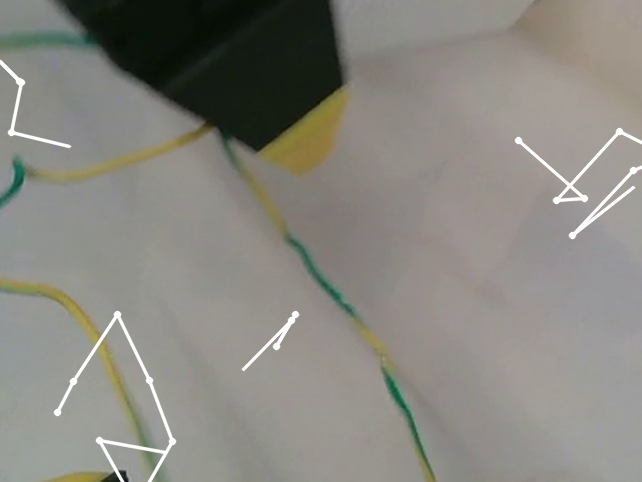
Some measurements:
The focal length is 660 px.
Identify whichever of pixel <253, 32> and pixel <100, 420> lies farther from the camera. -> pixel <100, 420>
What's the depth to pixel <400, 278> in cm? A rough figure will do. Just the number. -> 38
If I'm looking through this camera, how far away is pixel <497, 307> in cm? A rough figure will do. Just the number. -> 38
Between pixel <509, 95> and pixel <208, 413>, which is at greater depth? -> pixel <509, 95>
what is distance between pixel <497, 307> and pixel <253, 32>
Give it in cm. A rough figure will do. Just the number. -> 25
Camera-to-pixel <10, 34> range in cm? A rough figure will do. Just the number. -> 46
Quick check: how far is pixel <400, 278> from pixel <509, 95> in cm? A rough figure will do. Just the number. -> 26
